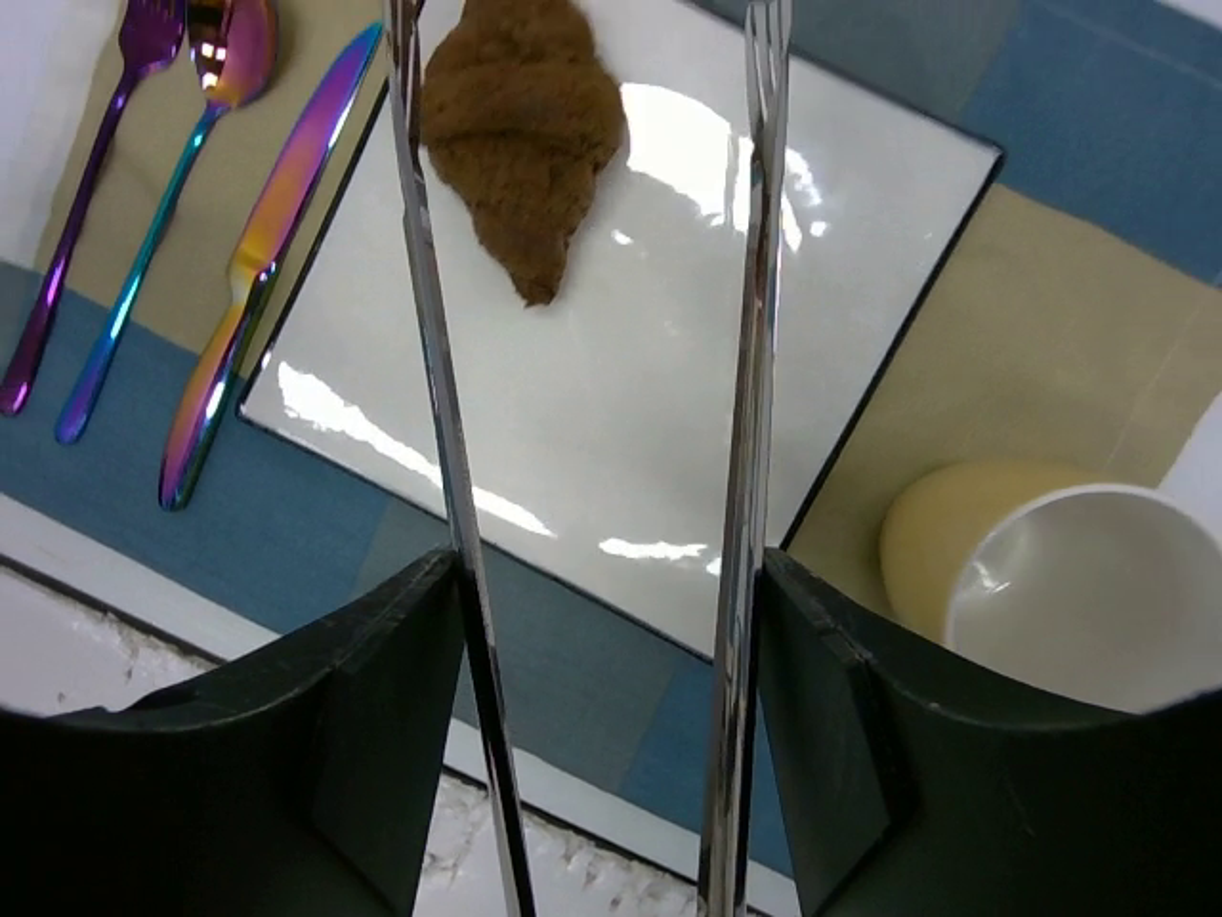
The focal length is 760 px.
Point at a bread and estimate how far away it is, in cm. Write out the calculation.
Pixel: (520, 125)
Edges: (428, 153), (615, 153)
Span in the image = 615 - 428 = 187 px
Real span ≈ 6.5 cm
Distance = focal length × real span / span in the image = 760 × 6.5 / 187 = 26.4 cm
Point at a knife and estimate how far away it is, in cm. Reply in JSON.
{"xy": [268, 249], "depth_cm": 30.2}
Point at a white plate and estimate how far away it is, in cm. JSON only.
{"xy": [669, 440], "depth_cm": 29.3}
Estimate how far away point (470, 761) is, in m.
0.331
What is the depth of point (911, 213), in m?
0.268
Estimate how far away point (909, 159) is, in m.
0.266
